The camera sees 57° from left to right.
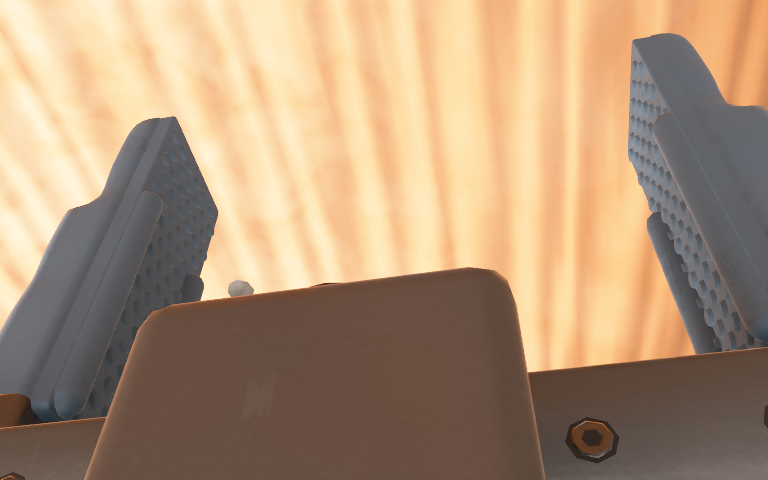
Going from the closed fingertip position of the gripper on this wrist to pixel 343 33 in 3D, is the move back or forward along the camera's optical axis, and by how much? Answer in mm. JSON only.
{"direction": "forward", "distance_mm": 145}

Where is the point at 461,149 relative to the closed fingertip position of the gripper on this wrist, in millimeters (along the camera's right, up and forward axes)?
(32, 20, 183)

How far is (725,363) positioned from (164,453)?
5.3 centimetres

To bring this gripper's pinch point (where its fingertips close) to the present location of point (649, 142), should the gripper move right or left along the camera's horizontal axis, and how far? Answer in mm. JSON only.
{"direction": "right", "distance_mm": 46}

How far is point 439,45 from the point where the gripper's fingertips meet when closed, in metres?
0.160

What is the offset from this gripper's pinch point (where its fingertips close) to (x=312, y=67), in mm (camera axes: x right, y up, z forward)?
(-36, 52, 155)

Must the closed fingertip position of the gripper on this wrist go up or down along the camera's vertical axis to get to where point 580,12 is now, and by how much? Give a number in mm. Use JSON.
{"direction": "up", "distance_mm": 70}

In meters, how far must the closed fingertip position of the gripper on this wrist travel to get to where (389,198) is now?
0.203

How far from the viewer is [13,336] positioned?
0.109m

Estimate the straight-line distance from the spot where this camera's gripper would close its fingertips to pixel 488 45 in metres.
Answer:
0.164

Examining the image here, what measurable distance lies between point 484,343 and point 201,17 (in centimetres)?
27.9

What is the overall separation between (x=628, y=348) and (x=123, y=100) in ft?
1.036

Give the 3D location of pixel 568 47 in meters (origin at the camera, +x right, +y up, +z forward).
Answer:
(0.078, 0.082, 0.304)

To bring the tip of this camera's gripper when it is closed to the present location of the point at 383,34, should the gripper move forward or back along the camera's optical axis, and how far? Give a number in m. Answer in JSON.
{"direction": "forward", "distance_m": 0.145}

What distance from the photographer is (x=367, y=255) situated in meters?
0.386

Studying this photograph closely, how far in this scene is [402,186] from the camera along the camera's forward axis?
0.354 meters

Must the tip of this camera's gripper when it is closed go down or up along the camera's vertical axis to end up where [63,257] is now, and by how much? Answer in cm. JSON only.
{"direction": "down", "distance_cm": 2.6}

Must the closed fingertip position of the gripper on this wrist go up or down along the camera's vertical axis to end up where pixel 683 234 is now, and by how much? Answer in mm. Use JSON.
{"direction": "down", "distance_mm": 22}

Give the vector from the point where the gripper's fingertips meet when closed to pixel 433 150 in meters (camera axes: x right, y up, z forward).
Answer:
(0.019, 0.019, 0.183)

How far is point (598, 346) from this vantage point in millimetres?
433
